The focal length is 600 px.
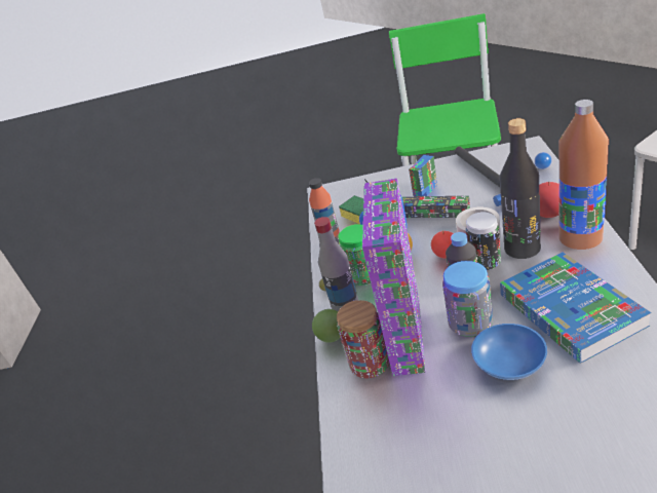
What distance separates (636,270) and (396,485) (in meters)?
0.644

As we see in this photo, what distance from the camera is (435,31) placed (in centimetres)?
266.7

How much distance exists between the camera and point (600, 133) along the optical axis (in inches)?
44.54

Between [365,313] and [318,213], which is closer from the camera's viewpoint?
[365,313]

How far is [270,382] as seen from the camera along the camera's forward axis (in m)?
2.326

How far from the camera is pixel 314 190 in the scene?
143.8cm

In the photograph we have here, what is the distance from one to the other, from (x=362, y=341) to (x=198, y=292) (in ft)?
6.466

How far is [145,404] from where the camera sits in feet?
7.818

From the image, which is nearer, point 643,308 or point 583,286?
point 643,308

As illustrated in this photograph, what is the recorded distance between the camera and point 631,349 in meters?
1.035

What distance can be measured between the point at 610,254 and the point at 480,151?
21.53 inches

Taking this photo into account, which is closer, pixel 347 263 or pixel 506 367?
pixel 506 367

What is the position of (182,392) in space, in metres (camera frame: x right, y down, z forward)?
(-0.579, 0.579, 2.387)

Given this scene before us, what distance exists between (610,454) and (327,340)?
52.3cm

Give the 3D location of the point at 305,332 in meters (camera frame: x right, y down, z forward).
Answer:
(-0.096, 0.357, 2.509)

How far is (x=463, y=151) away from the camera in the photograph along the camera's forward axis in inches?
64.97

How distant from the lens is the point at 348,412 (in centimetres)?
106.3
